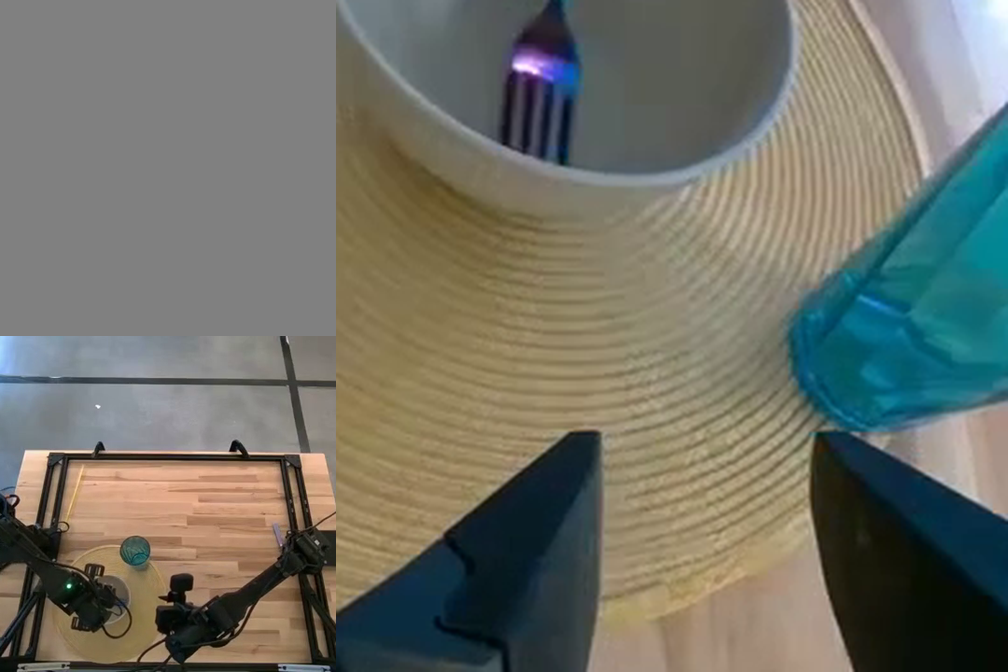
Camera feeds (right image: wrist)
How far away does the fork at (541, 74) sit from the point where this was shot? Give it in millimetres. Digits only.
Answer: 274
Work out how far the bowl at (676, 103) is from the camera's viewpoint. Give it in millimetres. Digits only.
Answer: 294
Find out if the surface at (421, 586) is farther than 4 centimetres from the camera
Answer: yes
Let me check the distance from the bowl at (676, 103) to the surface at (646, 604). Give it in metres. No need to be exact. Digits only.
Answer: 0.17
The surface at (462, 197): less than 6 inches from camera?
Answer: no
